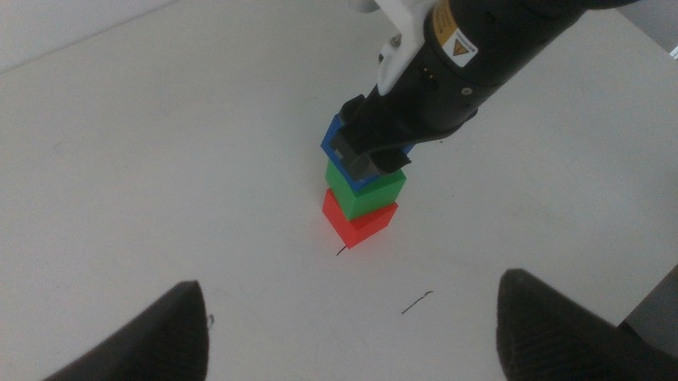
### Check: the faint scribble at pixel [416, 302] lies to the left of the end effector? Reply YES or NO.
NO

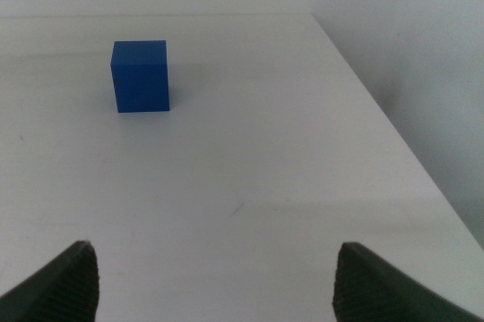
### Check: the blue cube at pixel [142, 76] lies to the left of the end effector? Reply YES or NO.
YES

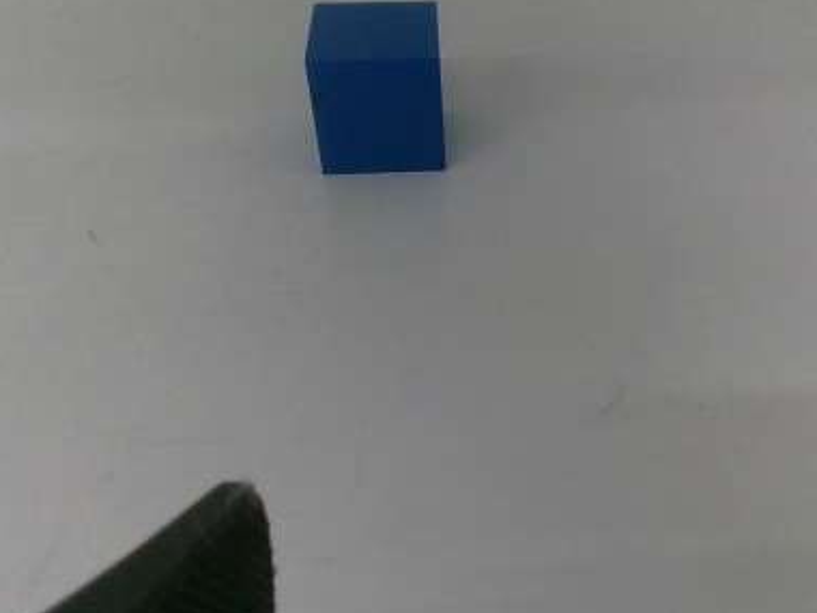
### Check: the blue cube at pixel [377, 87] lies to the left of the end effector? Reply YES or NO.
YES

